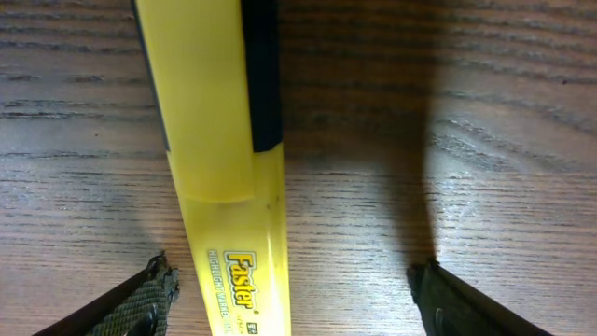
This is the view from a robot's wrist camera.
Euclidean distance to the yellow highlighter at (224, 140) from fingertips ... 6 centimeters
